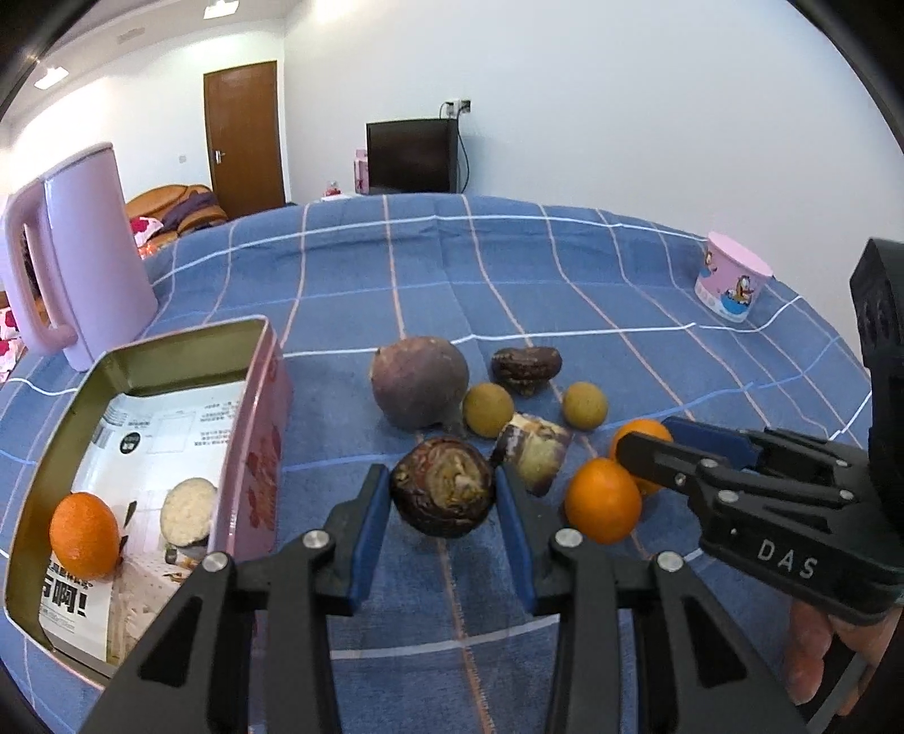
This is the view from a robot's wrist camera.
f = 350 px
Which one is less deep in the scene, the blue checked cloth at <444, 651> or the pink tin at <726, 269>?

The blue checked cloth.

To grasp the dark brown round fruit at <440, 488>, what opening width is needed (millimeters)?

35 mm.

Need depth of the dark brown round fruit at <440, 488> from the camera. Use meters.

0.109 m.

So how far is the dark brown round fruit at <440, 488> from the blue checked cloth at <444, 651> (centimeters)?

6.5 cm.

